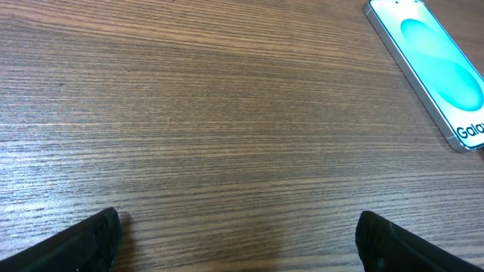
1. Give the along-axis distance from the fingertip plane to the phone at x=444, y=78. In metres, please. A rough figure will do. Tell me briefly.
Around 0.12 m to go.
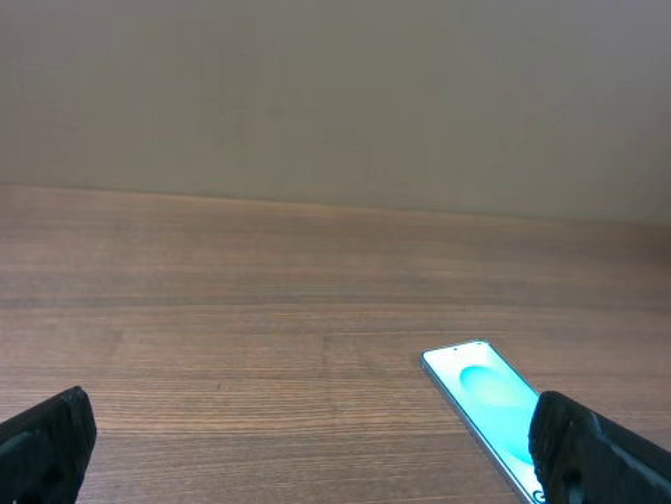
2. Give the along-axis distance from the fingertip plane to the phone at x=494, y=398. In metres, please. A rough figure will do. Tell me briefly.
Around 0.19 m to go.
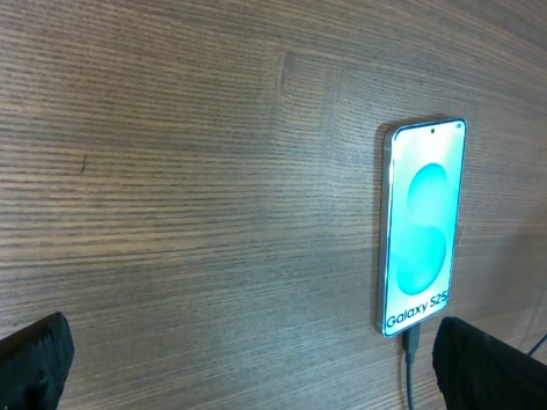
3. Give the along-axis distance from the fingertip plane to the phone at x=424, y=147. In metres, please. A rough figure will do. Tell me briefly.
Around 0.15 m to go.
